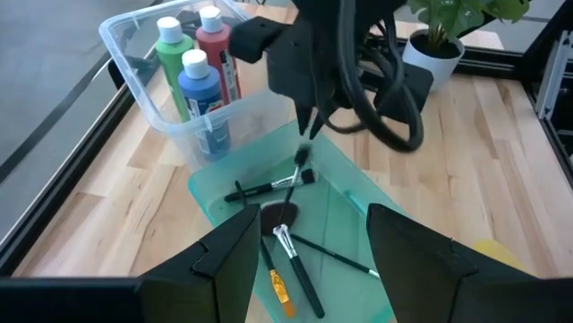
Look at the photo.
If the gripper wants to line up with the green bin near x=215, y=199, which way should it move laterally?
left
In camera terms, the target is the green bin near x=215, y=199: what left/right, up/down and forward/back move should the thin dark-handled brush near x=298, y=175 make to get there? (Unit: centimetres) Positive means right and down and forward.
(-11.8, +3.3, -3.0)
